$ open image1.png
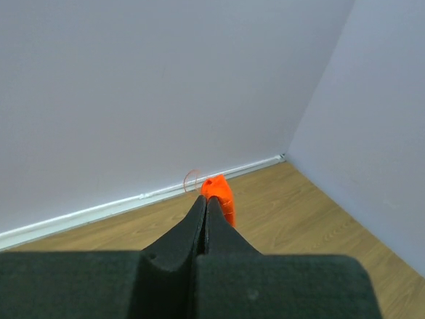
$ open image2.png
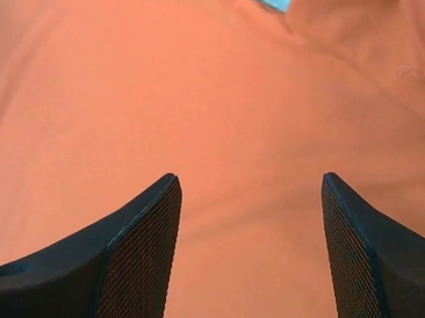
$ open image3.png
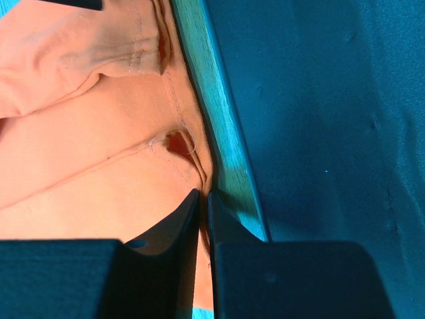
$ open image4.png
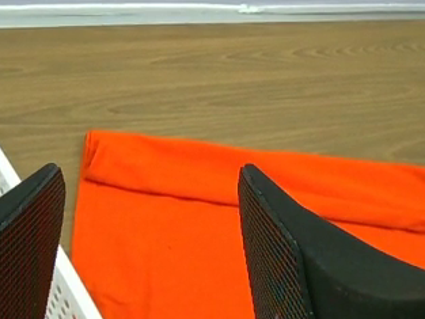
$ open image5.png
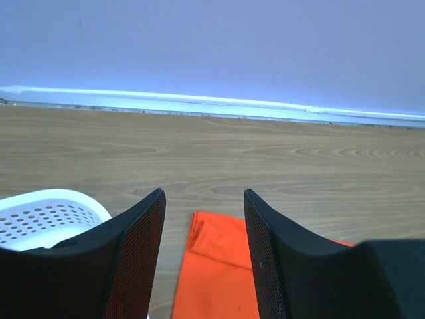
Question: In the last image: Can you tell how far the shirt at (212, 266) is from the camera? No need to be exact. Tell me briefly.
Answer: It's 36 centimeters away.

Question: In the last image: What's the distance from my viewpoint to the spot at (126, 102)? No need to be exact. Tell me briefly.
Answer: The spot at (126, 102) sits about 46 centimeters away.

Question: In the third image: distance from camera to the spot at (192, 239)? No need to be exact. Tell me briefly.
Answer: Close to 13 centimeters.

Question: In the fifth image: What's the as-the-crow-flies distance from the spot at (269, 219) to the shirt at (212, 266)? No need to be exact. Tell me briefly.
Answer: Around 29 centimeters.

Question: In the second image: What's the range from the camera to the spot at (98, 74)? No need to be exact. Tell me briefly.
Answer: It's about 32 centimeters away.

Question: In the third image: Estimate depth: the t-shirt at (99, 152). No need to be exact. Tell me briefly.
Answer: Approximately 19 centimeters.

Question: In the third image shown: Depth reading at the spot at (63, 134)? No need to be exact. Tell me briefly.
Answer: It's roughly 21 centimeters from the lens.

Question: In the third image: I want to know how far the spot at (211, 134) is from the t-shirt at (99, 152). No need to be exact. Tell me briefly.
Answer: Close to 10 centimeters.

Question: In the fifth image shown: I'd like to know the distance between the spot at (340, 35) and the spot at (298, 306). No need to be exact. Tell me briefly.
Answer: Just about 43 centimeters.

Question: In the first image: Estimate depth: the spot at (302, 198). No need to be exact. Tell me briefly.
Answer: Approximately 87 centimeters.

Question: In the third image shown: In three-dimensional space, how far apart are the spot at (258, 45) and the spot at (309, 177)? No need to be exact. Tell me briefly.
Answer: Looks like 7 centimeters.

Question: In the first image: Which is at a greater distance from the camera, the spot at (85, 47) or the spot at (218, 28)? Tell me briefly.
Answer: That's the spot at (218, 28).

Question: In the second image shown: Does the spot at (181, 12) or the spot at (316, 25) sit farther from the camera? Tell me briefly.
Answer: It would be the spot at (181, 12).

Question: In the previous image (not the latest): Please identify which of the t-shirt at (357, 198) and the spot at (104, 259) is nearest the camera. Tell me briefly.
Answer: The spot at (104, 259), by the look of it.

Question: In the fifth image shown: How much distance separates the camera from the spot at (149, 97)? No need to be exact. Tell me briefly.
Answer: 48 centimeters.

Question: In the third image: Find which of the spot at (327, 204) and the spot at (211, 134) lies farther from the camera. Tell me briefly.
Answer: The farther one is the spot at (211, 134).

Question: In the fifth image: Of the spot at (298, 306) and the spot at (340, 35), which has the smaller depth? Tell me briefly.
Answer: The closer one is the spot at (298, 306).

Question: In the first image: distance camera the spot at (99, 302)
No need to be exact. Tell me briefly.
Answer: That's 3 centimeters.

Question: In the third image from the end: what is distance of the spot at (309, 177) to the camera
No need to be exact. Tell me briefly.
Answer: Somewhere near 12 centimeters.

